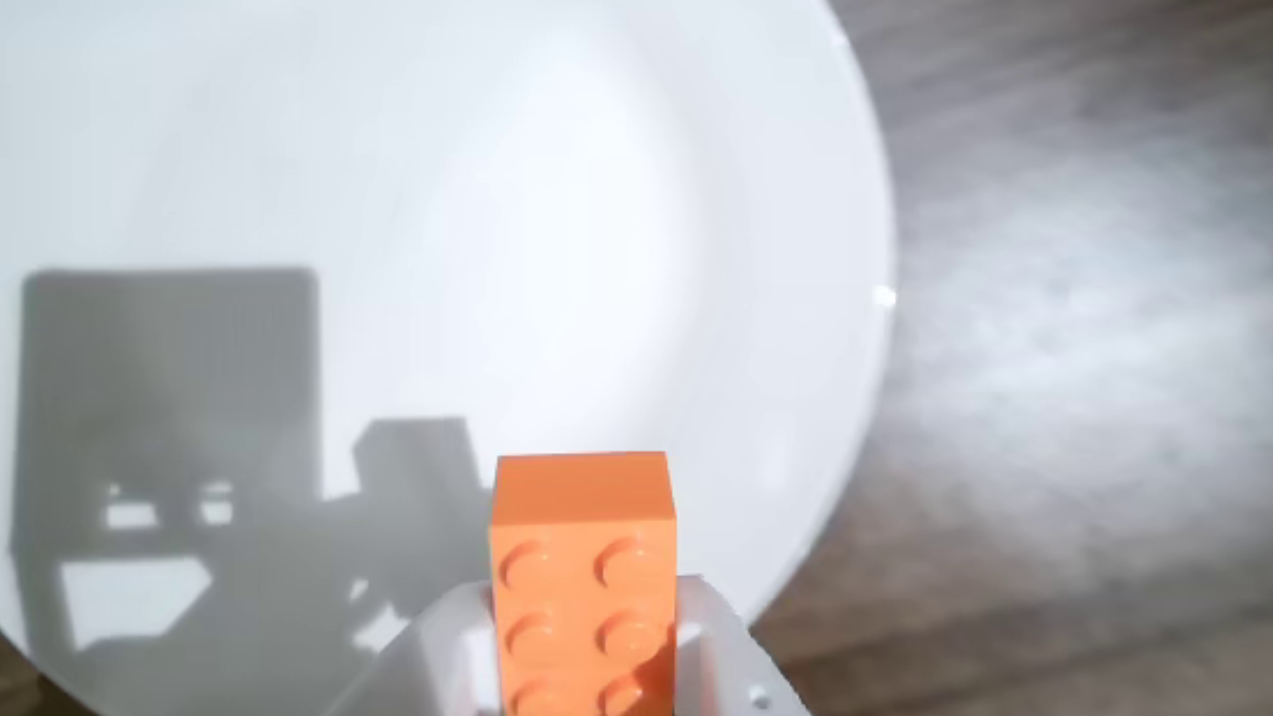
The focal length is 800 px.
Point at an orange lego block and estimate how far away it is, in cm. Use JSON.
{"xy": [583, 537], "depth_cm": 7.9}
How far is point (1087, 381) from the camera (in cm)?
14.5
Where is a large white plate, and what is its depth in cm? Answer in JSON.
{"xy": [403, 134], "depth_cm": 17.3}
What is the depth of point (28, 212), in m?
0.168
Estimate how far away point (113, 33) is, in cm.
17.5
